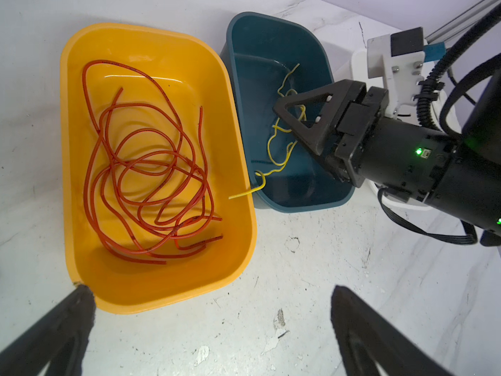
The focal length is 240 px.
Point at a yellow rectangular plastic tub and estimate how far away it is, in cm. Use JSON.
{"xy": [132, 288], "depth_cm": 20.6}
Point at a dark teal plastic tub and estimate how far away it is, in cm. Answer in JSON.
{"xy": [268, 44], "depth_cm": 37.8}
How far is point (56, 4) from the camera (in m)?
0.285
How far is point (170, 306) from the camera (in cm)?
25.1
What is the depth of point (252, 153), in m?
0.334
